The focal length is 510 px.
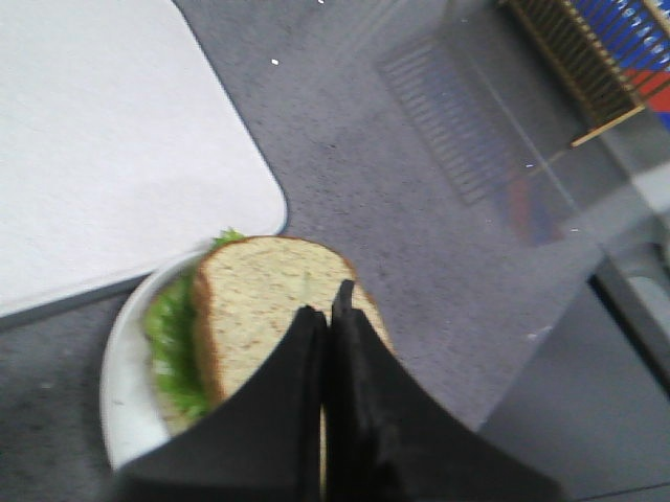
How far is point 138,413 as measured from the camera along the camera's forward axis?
253mm

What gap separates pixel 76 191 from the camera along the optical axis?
28.8 cm

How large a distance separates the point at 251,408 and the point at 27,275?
0.23 meters

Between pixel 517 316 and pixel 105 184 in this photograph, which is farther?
pixel 517 316

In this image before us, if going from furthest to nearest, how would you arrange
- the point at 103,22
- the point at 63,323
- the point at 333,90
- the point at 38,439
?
the point at 333,90 > the point at 103,22 > the point at 63,323 > the point at 38,439

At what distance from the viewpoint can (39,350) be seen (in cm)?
24.2

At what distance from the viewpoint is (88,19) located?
358 mm

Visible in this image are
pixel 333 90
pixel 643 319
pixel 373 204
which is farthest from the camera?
pixel 643 319

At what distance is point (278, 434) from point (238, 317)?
191 millimetres

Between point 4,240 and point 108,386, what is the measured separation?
3.48 inches

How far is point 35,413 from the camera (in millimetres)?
229

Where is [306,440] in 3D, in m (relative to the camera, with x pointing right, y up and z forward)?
(-0.004, -0.030, 0.072)

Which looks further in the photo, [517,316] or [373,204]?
[517,316]

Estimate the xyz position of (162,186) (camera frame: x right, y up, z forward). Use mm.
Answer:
(-110, 26, 329)

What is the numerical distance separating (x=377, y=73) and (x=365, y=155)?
167 mm

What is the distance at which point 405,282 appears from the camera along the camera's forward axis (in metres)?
0.46

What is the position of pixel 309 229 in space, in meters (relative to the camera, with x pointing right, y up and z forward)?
(-0.021, -0.001, 0.411)

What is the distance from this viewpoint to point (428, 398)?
3.04 inches

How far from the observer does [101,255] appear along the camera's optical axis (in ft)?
0.91

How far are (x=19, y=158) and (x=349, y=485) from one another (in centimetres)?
27.3

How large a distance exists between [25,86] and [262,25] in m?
0.28

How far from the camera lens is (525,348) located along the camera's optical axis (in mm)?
535
